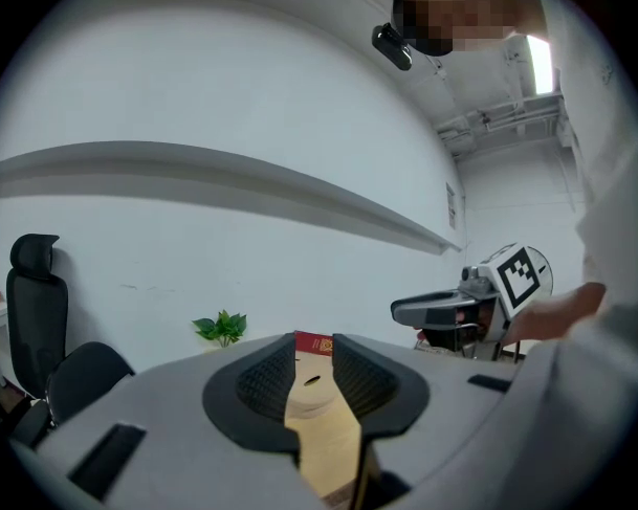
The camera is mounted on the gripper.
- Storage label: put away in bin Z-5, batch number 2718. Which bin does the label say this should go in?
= Bin Z-5.
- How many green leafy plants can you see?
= There is one green leafy plant.
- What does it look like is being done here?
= Someone seems to be using hand-held grippers to handle items on a table, though the exact task isn't clear.
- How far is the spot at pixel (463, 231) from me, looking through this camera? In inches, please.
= 83.0
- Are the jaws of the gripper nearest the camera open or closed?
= The jaws are open, with a gap between them.
